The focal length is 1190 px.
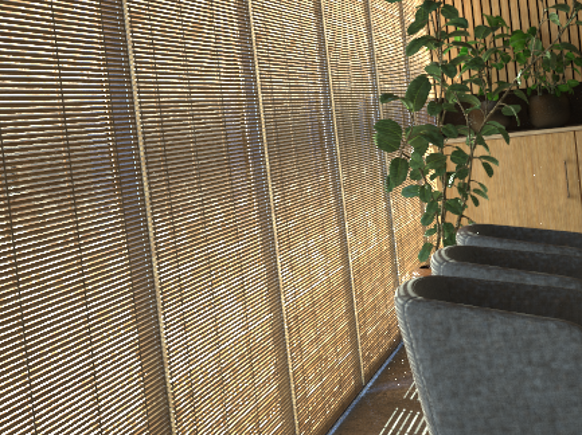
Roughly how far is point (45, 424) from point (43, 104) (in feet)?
2.75

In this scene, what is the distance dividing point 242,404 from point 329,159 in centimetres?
214

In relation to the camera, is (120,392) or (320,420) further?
(320,420)

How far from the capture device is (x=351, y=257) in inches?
264

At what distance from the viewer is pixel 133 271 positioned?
365 cm

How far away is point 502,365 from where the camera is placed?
3.79m

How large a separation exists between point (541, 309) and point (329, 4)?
116 inches

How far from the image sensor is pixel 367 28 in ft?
25.7

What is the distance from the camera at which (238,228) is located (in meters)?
4.73

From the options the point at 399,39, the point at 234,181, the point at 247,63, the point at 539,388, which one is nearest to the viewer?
the point at 539,388

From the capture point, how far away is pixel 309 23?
659 cm

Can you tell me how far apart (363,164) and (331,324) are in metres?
1.49

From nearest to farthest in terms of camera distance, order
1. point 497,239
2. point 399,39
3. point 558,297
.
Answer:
point 558,297 < point 497,239 < point 399,39

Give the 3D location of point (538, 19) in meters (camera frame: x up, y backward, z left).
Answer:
(1.77, -10.66, -2.20)

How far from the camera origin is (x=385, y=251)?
7731mm

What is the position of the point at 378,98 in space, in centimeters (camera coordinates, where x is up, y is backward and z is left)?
(80, -798, -58)

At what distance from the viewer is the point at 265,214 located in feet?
16.8

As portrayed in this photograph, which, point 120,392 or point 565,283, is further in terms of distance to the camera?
point 565,283

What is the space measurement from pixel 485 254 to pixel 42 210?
2.62m

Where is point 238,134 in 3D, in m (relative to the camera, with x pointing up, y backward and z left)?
(0.36, -5.18, 0.23)

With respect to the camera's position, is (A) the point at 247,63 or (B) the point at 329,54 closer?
(A) the point at 247,63

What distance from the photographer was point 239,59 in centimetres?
519

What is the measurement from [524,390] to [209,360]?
1137mm
